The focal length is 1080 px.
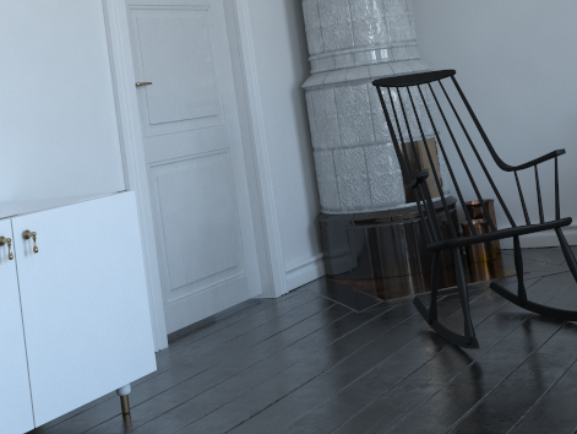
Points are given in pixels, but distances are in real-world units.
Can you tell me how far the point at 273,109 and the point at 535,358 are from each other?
7.82ft

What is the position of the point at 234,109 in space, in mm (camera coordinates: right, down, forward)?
(-274, -540, 5498)

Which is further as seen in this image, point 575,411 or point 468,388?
point 468,388

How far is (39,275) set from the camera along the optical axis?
337 centimetres

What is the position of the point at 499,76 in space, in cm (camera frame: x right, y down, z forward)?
(116, -76, 592)

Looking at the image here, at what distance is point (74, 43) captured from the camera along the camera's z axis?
172 inches

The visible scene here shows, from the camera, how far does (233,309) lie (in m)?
5.43

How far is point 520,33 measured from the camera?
5.82 metres

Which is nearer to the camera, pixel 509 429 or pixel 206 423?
pixel 509 429

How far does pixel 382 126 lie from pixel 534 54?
0.95 meters

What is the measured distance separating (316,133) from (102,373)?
2547 mm

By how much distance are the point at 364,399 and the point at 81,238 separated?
3.39 ft

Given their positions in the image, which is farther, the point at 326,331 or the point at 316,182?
the point at 316,182

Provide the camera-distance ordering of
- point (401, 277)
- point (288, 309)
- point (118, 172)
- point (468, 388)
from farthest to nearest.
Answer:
1. point (401, 277)
2. point (288, 309)
3. point (118, 172)
4. point (468, 388)

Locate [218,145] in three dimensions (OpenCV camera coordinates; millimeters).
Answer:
(-344, -350, 5353)

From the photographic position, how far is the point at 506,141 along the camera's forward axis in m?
5.97

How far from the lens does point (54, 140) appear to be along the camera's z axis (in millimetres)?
4259

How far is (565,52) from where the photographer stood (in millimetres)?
5721

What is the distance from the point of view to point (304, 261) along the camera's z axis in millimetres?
5862

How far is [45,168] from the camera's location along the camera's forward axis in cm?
421

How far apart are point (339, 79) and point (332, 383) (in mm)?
2194

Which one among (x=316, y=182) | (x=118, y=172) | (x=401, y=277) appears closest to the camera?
(x=118, y=172)

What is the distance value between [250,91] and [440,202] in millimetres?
1169
